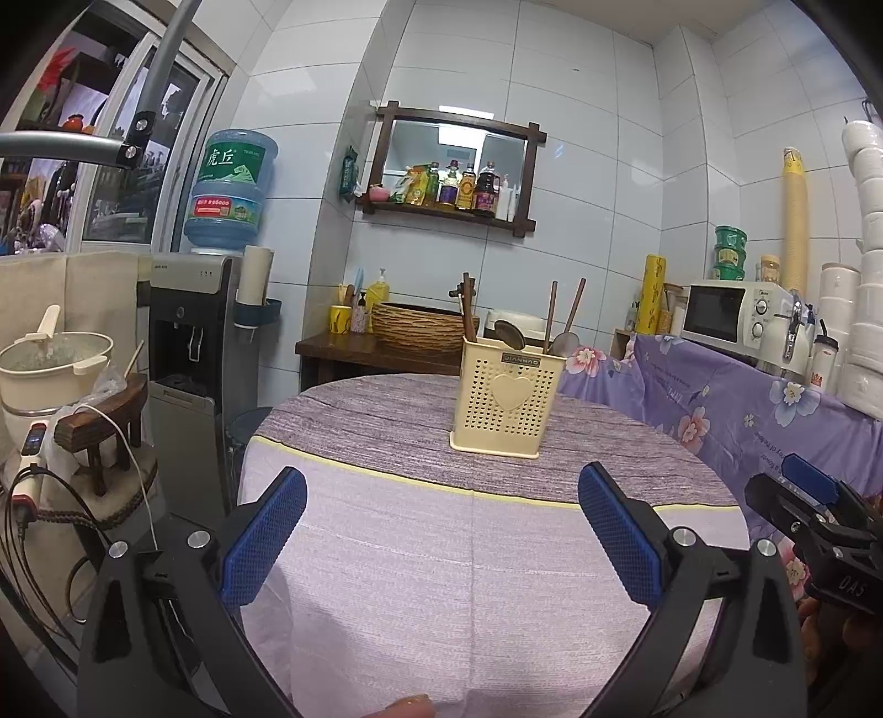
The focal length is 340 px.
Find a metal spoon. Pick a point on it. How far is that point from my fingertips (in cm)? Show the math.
Where the fingertips would meet: pixel (441, 459), depth: about 13.1 cm
Metal spoon: pixel (507, 330), depth: about 41.8 cm
Ahead = object depth - fingertip depth = 41.8 - 13.1 = 28.7 cm
Right of the fingertips: about 8.2 cm
Down from the fingertips: about -8.5 cm
Straight-line distance = sqrt(ahead^2 + right^2 + down^2) = sqrt(28.7^2 + 8.2^2 + (-8.5)^2) = 31.0 cm
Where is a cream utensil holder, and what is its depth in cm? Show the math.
Location: (507, 387)
Edges: (458, 392), (551, 405)
Span in pixels = sqrt((551 - 458)^2 + (405 - 392)^2) = 94 px
True span: about 13.0 cm
Distance = focal length * true span / span in pixels = 340 * 13.0 / 94 = 47.0 cm
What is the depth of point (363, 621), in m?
0.178
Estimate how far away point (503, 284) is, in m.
1.418
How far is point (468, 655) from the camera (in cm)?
16.0
